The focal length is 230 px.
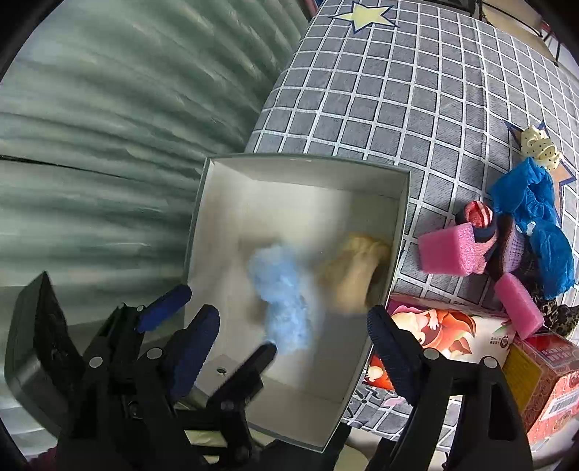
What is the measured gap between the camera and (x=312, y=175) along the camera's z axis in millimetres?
228

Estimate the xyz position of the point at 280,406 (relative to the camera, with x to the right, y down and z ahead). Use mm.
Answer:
(-12, 212, 223)

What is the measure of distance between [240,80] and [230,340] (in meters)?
0.86

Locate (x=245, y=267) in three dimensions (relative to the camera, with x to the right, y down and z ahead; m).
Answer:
(-0.061, 0.044, 0.304)

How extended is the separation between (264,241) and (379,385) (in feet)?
0.73

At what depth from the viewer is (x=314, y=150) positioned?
0.913 feet

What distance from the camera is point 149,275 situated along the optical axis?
23.13 inches

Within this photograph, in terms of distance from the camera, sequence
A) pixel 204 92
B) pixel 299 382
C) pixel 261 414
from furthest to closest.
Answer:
pixel 204 92 → pixel 299 382 → pixel 261 414

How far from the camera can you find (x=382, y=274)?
0.20 m

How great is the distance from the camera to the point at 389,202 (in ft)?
0.77

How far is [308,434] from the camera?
0.566 feet

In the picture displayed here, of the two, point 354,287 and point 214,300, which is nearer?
point 354,287

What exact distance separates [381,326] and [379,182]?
0.466ft

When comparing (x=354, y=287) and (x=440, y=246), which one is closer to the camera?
(x=440, y=246)

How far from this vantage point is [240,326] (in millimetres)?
303

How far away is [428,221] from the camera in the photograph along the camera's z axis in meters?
0.22

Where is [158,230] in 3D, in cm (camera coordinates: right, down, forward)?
(-38.5, -2.0, 58.1)

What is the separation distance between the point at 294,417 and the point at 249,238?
9.46 inches

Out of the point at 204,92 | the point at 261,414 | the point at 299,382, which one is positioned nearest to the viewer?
the point at 261,414

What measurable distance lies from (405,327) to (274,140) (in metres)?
0.28

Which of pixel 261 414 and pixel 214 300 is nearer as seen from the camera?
pixel 261 414

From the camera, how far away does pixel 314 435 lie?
0.17 meters

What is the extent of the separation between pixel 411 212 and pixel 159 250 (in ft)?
2.16
